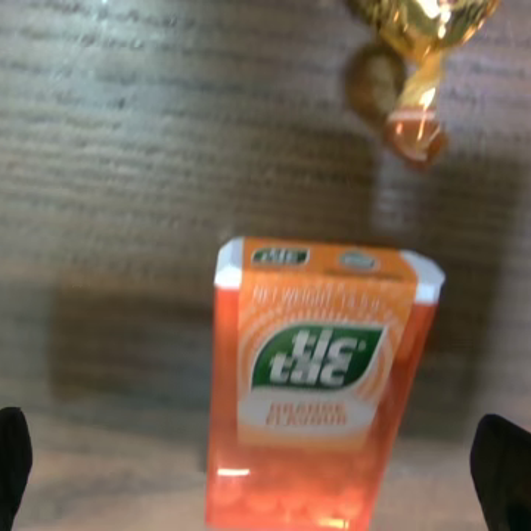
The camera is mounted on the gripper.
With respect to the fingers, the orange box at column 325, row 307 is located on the right.
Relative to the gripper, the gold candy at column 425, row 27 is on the right.
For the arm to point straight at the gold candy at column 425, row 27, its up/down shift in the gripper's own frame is 0.075 m up.
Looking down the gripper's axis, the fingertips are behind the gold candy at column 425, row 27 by 0.006 m.
